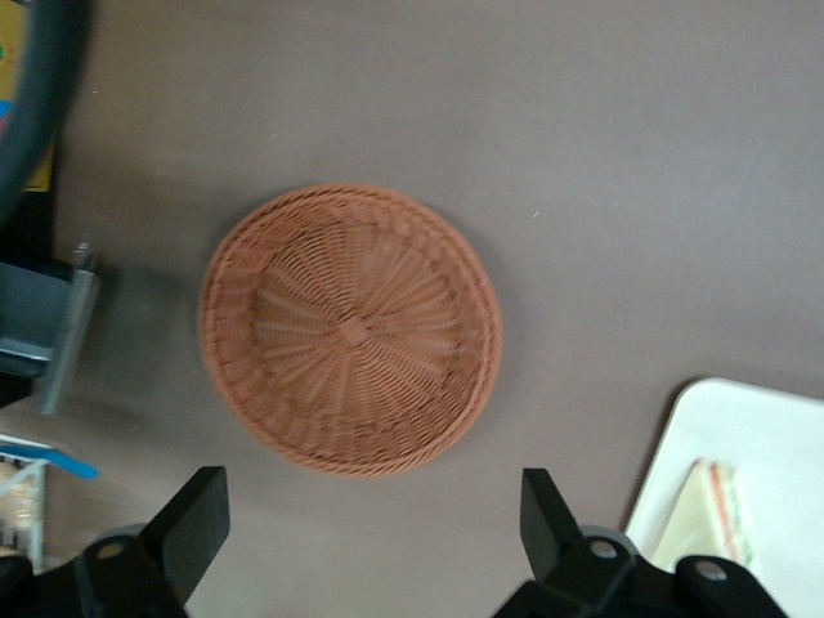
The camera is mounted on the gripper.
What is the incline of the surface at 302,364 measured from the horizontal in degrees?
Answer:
2°
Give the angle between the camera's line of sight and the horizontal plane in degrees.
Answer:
75°
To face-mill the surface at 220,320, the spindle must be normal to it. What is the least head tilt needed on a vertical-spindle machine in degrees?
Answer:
59°
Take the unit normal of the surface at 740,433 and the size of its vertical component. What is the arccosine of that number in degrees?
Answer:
1°
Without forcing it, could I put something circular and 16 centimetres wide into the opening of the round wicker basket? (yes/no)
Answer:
yes
